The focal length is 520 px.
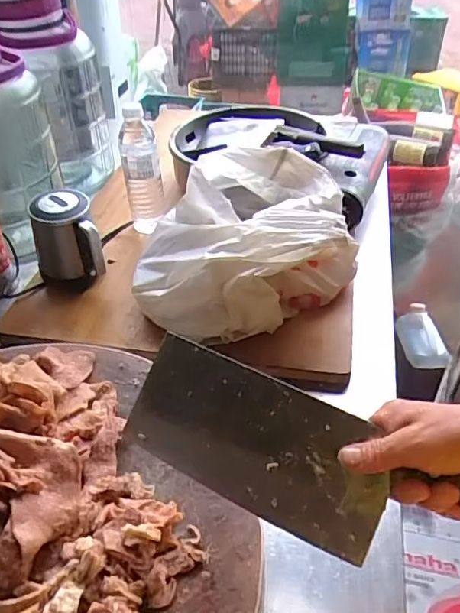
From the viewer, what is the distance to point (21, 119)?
0.80 metres

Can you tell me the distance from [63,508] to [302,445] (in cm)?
20.2

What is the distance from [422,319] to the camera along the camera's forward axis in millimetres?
1586

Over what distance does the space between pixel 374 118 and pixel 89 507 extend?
1.47 meters

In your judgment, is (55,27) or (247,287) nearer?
(247,287)

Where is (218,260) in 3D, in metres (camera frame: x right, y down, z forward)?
(-0.014, -0.058, 0.648)

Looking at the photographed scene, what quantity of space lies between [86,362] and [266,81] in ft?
7.09

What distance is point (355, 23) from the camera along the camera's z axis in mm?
2540

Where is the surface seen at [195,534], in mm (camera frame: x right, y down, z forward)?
(-30, 194, 443)

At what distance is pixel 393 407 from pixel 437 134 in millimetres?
1449

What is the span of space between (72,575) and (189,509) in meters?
0.11

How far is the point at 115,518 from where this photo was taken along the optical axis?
0.44m

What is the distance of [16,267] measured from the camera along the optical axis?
832 millimetres

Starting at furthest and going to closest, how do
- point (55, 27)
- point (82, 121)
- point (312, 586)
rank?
point (82, 121)
point (55, 27)
point (312, 586)

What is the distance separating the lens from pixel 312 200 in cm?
73.0

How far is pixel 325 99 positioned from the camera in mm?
1887

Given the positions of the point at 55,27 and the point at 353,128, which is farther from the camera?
the point at 353,128

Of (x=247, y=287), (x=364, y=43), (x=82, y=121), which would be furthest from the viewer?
(x=364, y=43)

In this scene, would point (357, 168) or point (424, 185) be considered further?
point (424, 185)

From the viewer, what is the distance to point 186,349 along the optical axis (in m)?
0.43

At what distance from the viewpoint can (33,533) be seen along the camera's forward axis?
0.39 m

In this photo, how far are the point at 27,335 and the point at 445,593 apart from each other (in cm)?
109.4

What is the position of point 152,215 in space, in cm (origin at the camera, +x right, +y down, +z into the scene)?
(-13.3, -15.7, 88.5)
